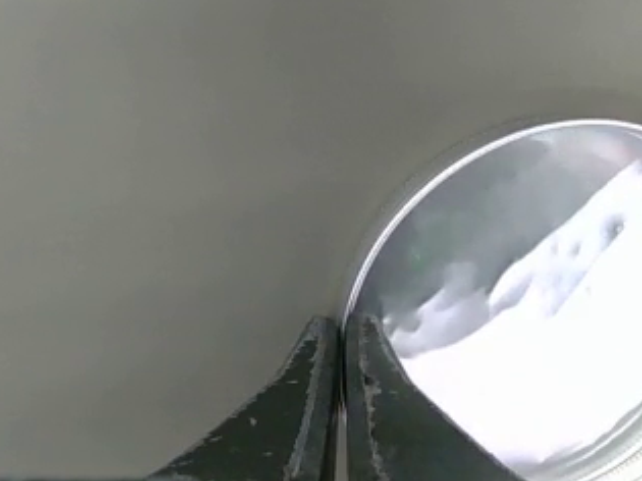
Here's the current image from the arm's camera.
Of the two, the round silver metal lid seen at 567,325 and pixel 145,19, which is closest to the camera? pixel 145,19
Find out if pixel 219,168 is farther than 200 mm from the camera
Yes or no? no
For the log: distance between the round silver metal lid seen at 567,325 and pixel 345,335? 48 mm
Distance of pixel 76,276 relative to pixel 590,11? 103 mm
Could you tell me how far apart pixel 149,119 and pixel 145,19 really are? 16 mm
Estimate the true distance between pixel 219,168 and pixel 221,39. 22 mm
